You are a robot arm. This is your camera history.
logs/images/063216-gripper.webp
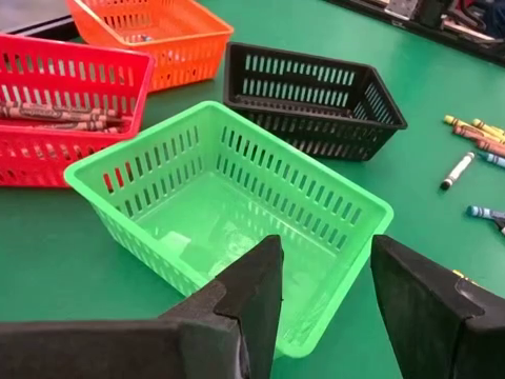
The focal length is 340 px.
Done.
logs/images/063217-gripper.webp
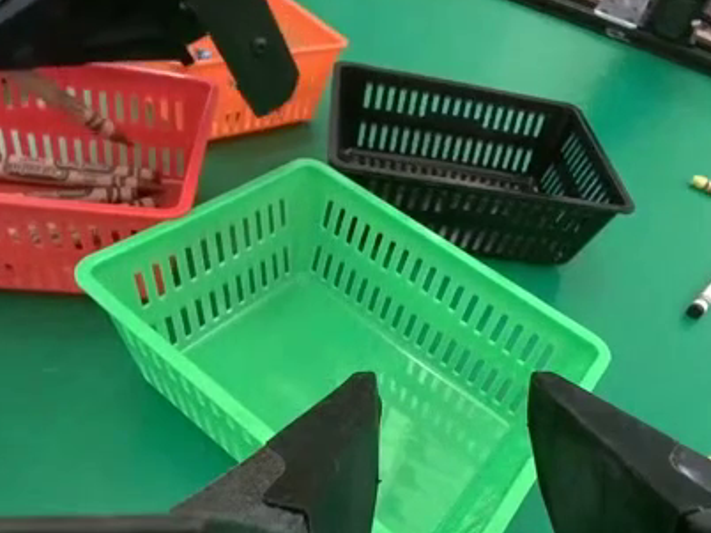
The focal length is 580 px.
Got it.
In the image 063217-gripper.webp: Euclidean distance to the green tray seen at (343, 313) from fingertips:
6.5 inches.
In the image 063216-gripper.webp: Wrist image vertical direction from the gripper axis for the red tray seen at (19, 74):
Up.
